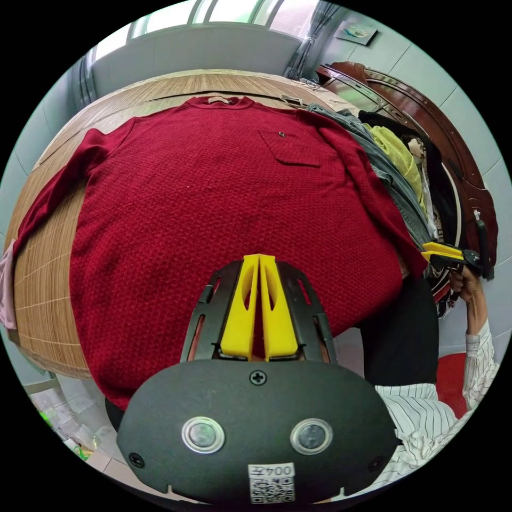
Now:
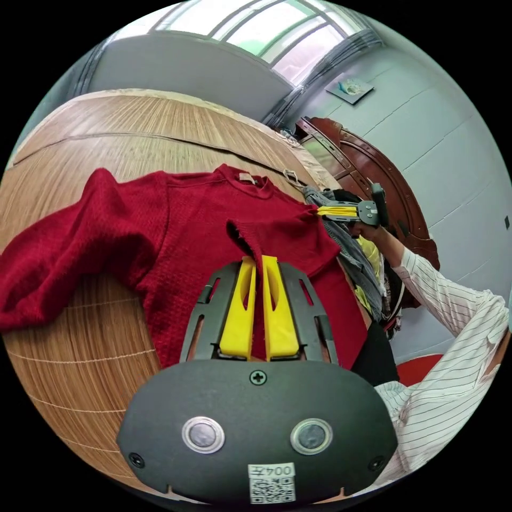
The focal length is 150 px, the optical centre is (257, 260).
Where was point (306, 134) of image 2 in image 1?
[329, 78]
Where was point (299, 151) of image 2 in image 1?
[322, 92]
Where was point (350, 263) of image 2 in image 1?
[372, 173]
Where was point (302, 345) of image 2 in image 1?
on the gripper
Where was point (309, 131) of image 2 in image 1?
[330, 75]
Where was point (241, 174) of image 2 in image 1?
[210, 98]
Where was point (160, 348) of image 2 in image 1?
[84, 208]
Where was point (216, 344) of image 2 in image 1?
on the gripper
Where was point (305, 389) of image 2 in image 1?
on the gripper
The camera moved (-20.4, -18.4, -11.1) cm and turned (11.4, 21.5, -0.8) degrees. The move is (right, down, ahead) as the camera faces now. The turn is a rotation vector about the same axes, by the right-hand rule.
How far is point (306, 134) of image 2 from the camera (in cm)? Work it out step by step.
In image 1: (329, 78)
Lens distortion: too large to triangulate
Depth ≈ 145.7 cm
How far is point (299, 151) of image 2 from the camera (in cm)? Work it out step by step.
In image 1: (322, 92)
Lens distortion: too large to triangulate
Depth ≈ 132.1 cm
